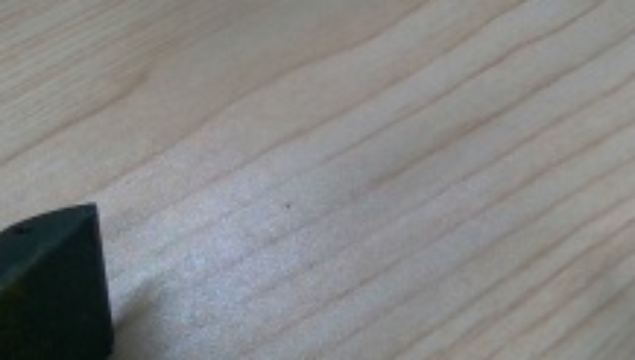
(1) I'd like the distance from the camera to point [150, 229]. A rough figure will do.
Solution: I'd say 11 centimetres.
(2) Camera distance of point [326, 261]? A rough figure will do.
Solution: About 11 centimetres.
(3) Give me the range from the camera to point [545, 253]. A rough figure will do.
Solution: I'd estimate 11 centimetres.
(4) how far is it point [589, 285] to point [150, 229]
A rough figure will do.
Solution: The distance is about 7 centimetres.
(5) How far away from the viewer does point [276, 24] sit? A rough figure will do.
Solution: That's 13 centimetres.
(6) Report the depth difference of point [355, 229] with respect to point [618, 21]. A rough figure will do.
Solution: About -2 centimetres.
